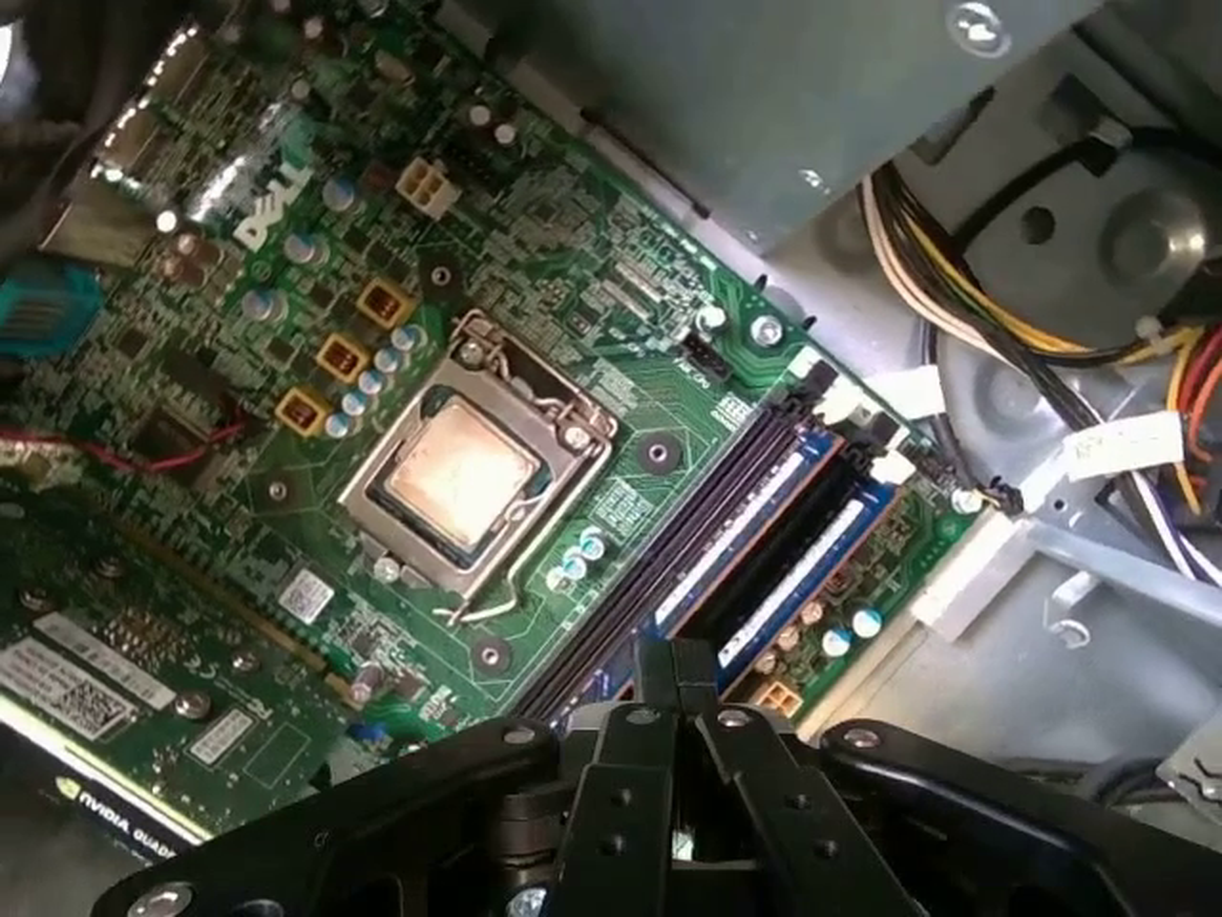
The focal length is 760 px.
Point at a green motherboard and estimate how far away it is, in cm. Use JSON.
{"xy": [251, 270], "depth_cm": 20.1}
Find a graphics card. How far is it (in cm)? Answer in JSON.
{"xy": [113, 709], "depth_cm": 15.4}
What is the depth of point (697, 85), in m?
0.132
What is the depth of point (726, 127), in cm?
14.1
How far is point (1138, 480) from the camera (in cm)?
19.1
